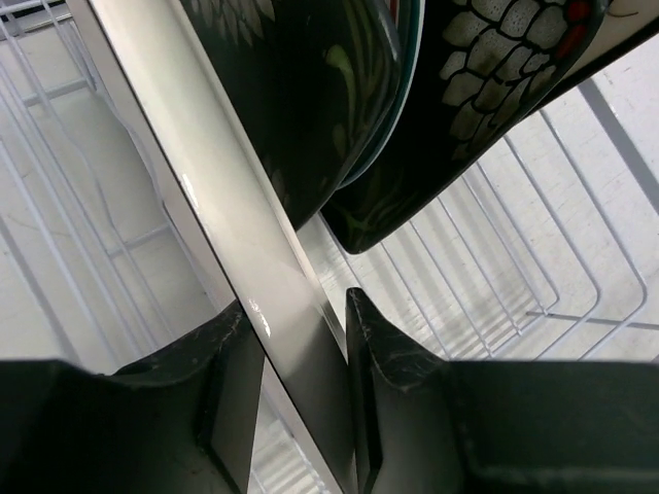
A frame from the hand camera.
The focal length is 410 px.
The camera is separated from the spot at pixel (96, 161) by 26 cm.
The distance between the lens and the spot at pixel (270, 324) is 12 cm.
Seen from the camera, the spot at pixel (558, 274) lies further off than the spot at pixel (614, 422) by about 32 cm.
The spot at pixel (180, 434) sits 6 cm from the camera.
